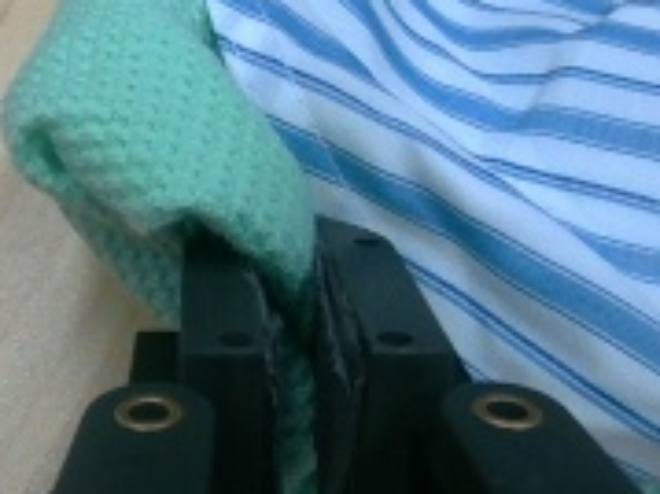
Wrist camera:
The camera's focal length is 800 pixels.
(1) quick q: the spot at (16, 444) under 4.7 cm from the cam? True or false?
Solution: False.
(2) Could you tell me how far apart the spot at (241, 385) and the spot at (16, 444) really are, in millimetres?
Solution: That's roughly 45 mm.
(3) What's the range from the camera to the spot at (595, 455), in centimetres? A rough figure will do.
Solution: About 7 cm from the camera.
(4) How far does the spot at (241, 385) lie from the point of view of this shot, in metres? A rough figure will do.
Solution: Approximately 0.08 m.
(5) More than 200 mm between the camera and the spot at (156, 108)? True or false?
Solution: False.
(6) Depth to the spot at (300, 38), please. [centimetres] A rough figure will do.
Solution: Around 12 cm.
